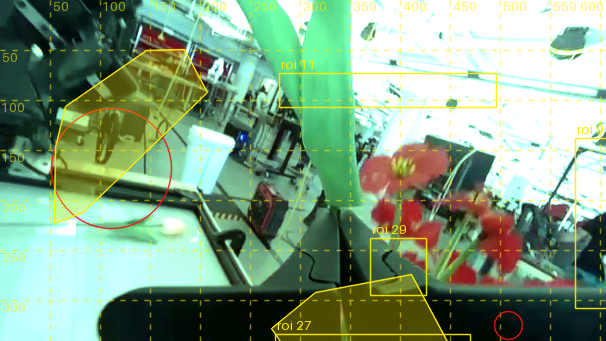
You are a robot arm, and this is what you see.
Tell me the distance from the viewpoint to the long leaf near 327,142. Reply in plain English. Depth: 10.8 centimetres.
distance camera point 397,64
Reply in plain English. That's 474.1 centimetres.
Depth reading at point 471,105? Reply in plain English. Maybe 432.9 centimetres.
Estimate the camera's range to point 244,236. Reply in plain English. Close to 66.1 centimetres.
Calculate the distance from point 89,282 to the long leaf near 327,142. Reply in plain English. 43.8 centimetres or so.
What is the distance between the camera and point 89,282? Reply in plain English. The camera is 39.6 centimetres from point 89,282.
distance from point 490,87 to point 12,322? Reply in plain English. ~504.5 centimetres
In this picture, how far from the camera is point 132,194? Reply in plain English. Point 132,194 sits about 64.6 centimetres away.
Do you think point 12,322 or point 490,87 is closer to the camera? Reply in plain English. Should be point 12,322.
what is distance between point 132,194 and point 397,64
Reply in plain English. Roughly 478.2 centimetres in a straight line.
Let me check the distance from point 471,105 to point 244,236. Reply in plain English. About 455.6 centimetres apart.
